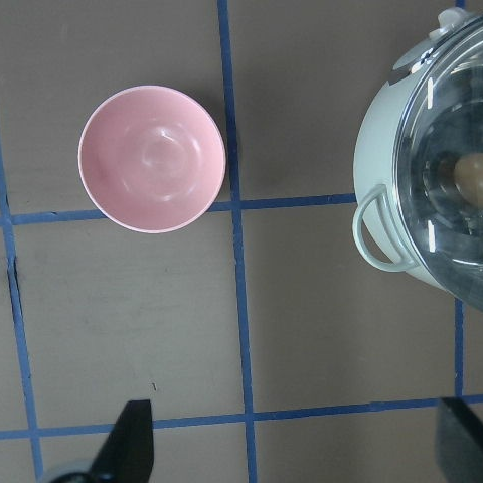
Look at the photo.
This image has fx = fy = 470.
In the real world, how wide is the pink bowl? Answer: Approx. 5.3 in
In this picture, how far from the camera is the pink bowl? Answer: Approx. 18.4 in
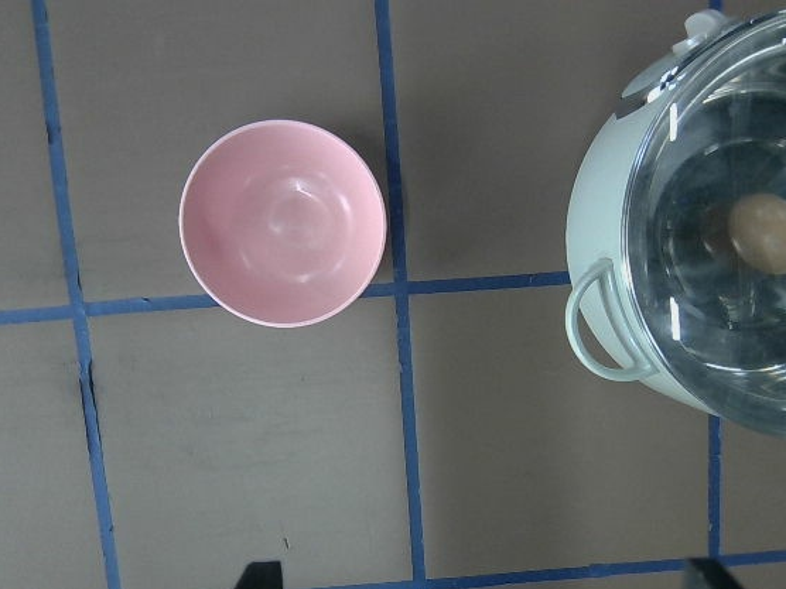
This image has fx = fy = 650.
In this picture, how far from the camera is the pink bowl? Answer: Approx. 18.4 in
